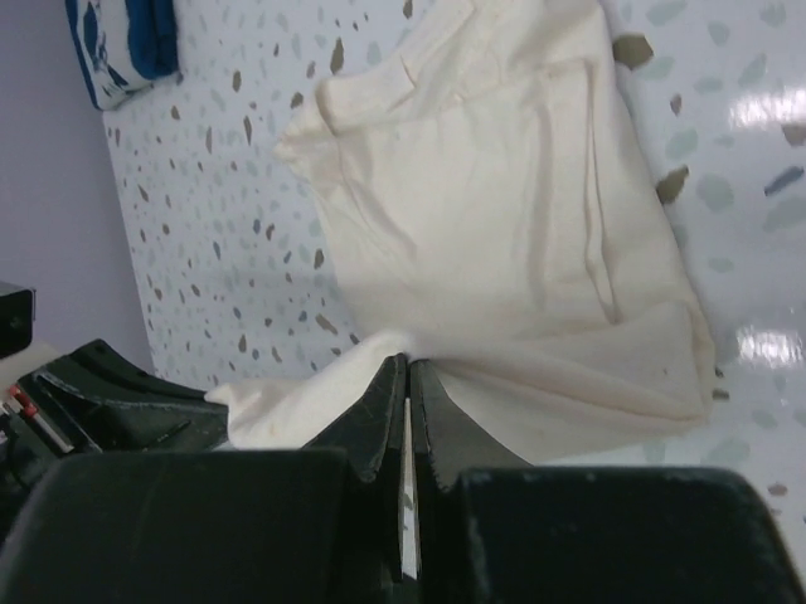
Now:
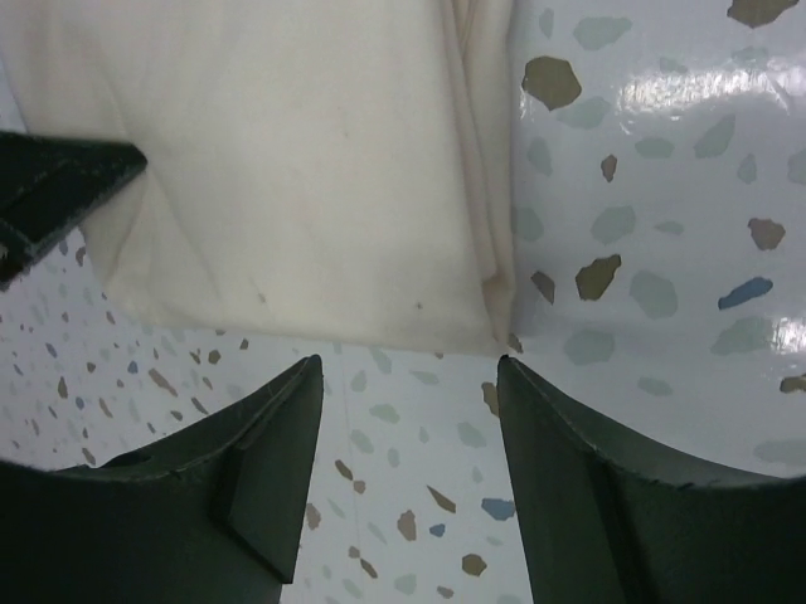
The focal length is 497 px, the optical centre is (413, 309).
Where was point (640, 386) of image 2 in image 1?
[709, 266]
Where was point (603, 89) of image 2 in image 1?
[669, 50]
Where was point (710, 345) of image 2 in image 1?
[761, 224]
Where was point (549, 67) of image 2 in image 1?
[630, 40]
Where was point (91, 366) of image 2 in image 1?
[268, 321]
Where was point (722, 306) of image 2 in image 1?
[767, 193]
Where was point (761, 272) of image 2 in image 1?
[795, 162]
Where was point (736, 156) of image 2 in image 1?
[769, 81]
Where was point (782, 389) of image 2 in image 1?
out of view
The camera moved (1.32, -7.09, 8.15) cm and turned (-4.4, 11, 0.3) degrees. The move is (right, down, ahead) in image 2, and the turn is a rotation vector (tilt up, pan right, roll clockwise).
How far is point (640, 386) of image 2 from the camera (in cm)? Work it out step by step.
Match in image 1: (709, 266)
Lens distortion: small
Without the rotation = (709, 266) rotated by (4.4, -11, -0.3) degrees = (593, 231)
Parallax in y = 231 - 386 = -155 px
Pixels from centre = 231 - 309 = -78 px
Depth = (focal length × move down - pixels from centre × move ahead) / parallax = (497 × (-7.09) - (-78) × 8.15) / (-155) = (-3523.73 - (-635.7)) / (-155) = -2888.03 / (-155) = 18.6 cm
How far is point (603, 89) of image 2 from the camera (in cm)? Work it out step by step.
Match in image 1: (669, 50)
Lens distortion: small
Without the rotation = (669, 50) rotated by (4.4, -11, -0.3) degrees = (564, 21)
Parallax in y = 21 - 89 = -68 px
Pixels from centre = 21 - 309 = -288 px
Depth = (focal length × move down - pixels from centre × move ahead) / parallax = (497 × (-7.09) - (-288) × 8.15) / (-68) = (-3523.73 - (-2347.2)) / (-68) = -1176.53 / (-68) = 17.3 cm
